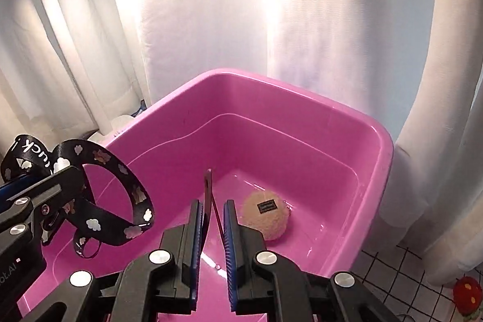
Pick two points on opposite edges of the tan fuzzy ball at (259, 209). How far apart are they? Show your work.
Actual size ≈ 7.1 cm
Opposite edges: (244, 200), (287, 227)
Size in the image = √((287 - 244)² + (227 - 200)²) = 51 px
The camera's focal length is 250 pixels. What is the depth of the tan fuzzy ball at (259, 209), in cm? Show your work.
Depth = focal length · actual size / size in the image = 250 · 7.1 / 51 = 34.8 cm
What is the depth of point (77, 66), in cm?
41.6
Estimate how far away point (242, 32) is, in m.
0.326
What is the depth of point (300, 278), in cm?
6.6
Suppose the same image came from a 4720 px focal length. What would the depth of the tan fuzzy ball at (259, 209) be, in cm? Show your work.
Depth = focal length · actual size / size in the image = 4720 · 7.1 / 51 = 657.1 cm
